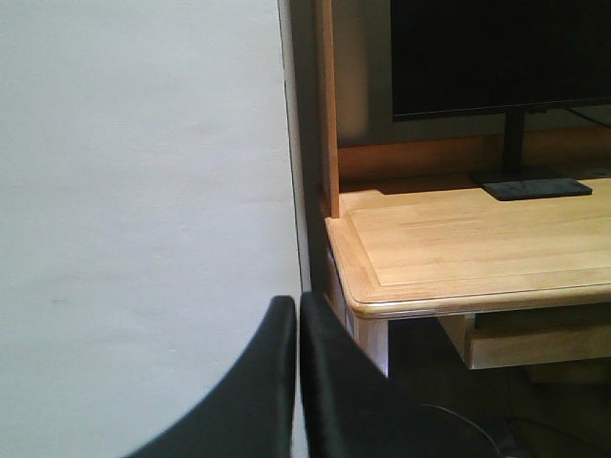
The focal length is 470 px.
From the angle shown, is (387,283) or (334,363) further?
(387,283)

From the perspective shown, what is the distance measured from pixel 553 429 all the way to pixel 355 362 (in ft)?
4.929

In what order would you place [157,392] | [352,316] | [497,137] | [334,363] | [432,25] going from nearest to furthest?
[334,363] → [352,316] → [432,25] → [157,392] → [497,137]

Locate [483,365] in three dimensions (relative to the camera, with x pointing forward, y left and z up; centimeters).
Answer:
(58.8, -23.0, -19.3)

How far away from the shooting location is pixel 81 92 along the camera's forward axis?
758 millimetres

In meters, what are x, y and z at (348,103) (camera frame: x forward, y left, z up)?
(1.045, -0.116, 0.233)

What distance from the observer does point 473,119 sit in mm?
1051

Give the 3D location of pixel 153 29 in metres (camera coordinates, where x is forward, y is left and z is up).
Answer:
(0.731, 0.220, 0.277)

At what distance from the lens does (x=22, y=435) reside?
3.241ft

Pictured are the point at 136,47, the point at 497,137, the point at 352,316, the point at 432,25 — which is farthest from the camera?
the point at 497,137

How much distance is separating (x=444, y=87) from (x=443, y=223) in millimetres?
253

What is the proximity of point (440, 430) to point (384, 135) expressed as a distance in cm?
103.6

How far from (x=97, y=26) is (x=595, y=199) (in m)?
0.866

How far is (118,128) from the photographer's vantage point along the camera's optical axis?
2.559ft

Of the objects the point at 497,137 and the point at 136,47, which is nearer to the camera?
the point at 136,47

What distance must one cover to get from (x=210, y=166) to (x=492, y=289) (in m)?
0.480

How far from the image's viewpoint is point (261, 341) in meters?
0.093

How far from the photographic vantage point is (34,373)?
0.934 meters

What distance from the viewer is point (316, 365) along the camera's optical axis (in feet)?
0.285

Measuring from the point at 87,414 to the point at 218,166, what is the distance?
1.950 feet

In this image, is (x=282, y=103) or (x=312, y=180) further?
(x=312, y=180)

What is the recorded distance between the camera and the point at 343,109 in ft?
3.439

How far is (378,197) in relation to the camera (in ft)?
3.088
